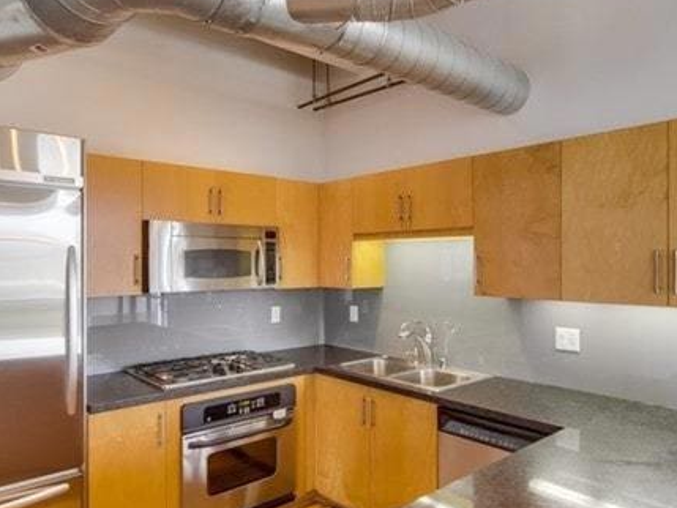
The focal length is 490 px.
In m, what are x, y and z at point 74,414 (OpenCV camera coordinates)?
(-1.11, 0.67, 1.97)

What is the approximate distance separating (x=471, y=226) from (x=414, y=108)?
103 cm

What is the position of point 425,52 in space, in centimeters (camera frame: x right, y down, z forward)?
(37, -86, 219)

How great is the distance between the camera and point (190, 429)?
7.74ft

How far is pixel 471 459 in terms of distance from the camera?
2.19 meters

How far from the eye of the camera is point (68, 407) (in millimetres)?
1942

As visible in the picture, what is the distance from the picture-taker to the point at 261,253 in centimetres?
293

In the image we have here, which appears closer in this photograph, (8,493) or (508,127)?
(8,493)

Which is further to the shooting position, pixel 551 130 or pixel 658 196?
pixel 551 130

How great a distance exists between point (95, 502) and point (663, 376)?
2.51 metres

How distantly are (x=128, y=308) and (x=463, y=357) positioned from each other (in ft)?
6.41

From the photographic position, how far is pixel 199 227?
8.66 feet

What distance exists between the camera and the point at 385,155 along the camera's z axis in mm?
3345

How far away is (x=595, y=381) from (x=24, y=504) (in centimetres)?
253

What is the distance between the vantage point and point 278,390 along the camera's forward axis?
2707 millimetres

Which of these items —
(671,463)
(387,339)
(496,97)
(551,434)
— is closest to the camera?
(671,463)

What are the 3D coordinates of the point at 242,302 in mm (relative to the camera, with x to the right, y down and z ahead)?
(-654, 325, 3262)

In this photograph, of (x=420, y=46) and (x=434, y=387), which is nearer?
(x=420, y=46)

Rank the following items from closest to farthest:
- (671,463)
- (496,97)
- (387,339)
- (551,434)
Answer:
(671,463) < (551,434) < (496,97) < (387,339)

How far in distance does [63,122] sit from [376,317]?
222 centimetres

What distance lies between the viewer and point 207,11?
1540 millimetres

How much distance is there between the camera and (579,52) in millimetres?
2485

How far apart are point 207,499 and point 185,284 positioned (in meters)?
1.11
